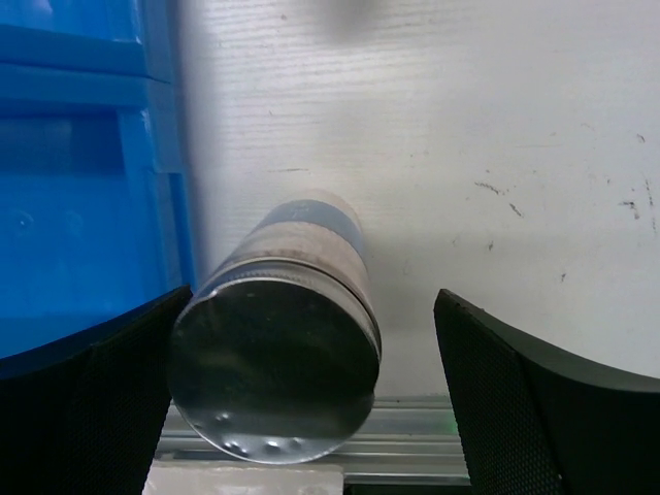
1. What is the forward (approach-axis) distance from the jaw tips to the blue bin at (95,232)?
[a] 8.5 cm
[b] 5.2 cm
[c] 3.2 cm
a
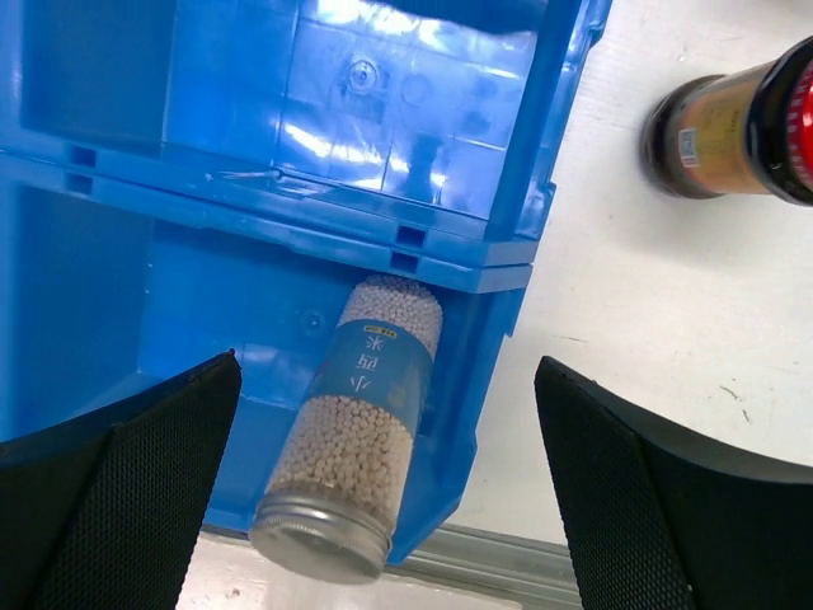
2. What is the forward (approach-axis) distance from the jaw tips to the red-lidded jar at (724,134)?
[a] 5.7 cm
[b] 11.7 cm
b
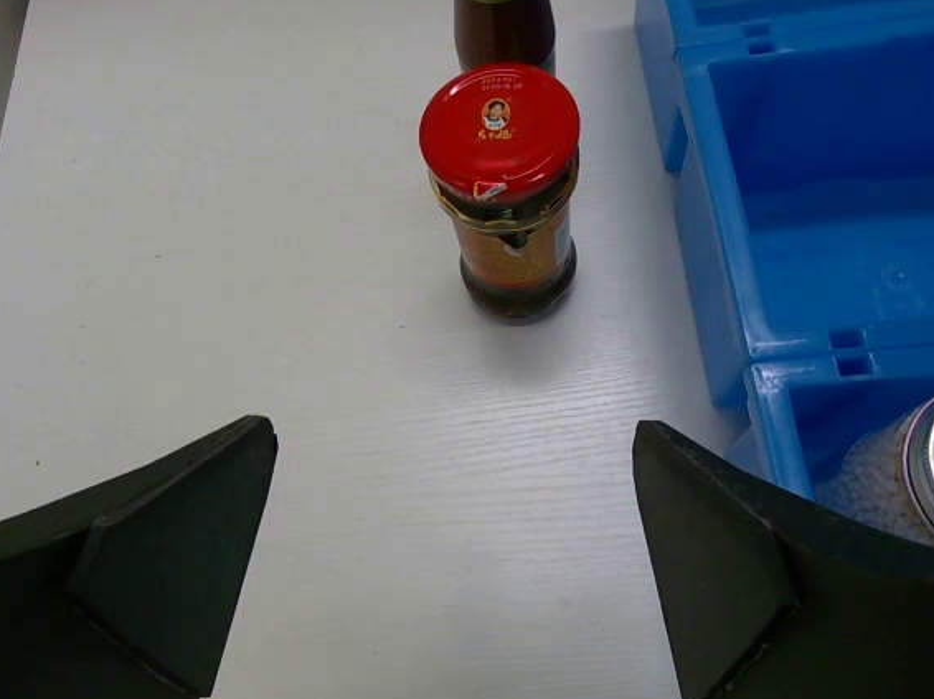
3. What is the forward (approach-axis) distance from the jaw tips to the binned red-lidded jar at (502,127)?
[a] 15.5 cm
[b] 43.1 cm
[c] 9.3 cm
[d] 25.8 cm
a
